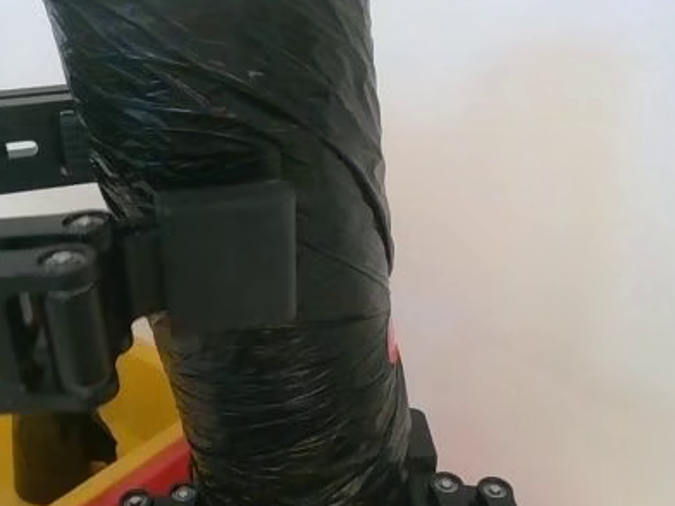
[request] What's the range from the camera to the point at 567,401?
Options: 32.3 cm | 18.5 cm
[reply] 32.3 cm
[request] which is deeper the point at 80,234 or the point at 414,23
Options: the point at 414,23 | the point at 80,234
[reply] the point at 414,23
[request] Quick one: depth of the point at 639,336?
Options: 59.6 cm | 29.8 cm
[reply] 29.8 cm
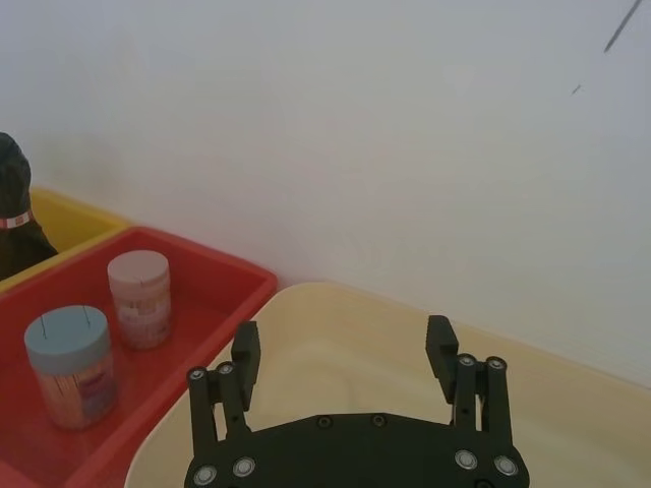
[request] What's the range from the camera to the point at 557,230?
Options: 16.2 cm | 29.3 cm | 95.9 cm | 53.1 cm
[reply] 29.3 cm
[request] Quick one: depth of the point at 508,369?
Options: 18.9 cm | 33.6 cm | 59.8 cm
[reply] 33.6 cm
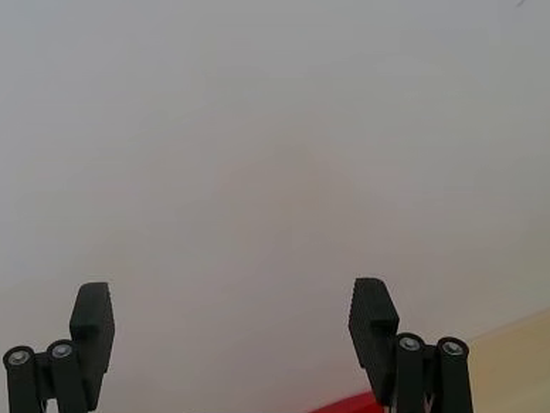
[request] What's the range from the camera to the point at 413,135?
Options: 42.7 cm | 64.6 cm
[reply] 42.7 cm
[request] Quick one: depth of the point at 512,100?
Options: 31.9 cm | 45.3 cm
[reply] 45.3 cm
